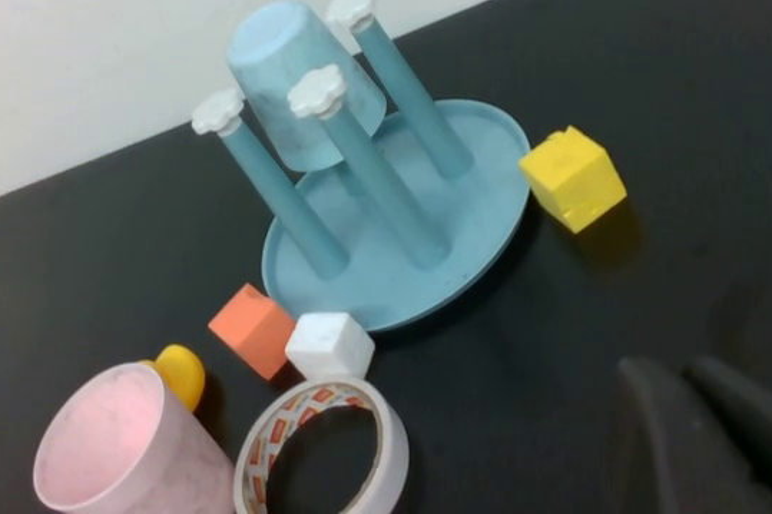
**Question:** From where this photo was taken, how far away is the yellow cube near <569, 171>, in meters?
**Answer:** 0.384

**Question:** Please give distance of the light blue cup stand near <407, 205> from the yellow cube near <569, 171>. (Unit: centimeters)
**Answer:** 7.4

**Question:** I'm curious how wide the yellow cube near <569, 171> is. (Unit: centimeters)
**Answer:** 3.9

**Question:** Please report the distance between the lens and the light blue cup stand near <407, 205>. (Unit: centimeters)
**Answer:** 40.7

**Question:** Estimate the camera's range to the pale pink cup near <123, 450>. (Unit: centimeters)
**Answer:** 37.9

